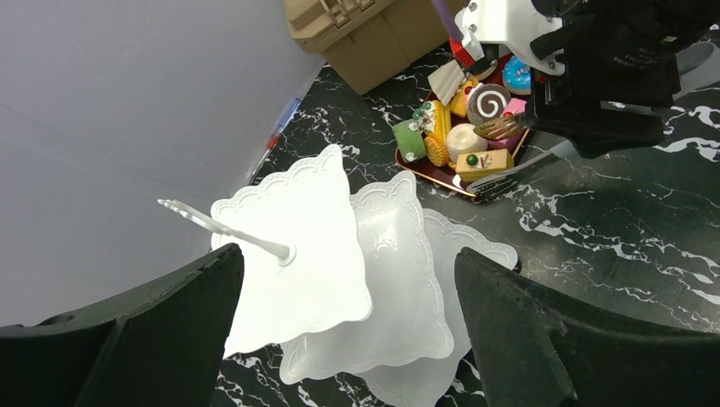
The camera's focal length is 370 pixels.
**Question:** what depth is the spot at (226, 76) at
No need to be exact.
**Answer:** 66 cm

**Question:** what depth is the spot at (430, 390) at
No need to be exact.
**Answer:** 44 cm

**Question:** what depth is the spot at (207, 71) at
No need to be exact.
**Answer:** 63 cm

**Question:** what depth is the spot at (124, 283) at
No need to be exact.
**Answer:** 66 cm

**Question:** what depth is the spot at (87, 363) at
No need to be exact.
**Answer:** 6 cm

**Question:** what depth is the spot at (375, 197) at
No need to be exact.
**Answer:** 42 cm

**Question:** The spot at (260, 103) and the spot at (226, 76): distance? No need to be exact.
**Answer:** 9 cm

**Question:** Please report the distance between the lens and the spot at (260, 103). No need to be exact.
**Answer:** 72 cm

